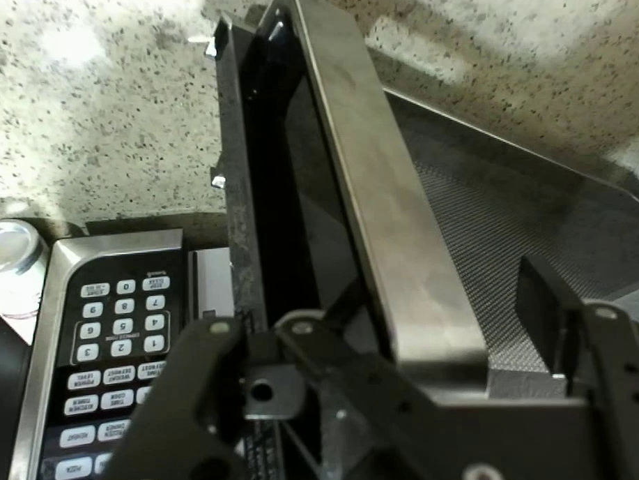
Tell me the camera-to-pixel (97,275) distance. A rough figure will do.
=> Close to 356mm.
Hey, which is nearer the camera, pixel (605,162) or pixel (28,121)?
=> It looks like pixel (28,121) is nearer.
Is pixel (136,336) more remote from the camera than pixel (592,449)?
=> Yes
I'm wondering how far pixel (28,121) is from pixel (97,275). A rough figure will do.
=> They're about 105mm apart.
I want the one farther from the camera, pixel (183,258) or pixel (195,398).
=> The more distant is pixel (183,258).
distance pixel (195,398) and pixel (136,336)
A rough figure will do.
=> ~254mm
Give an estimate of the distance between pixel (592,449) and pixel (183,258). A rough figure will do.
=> roughly 325mm
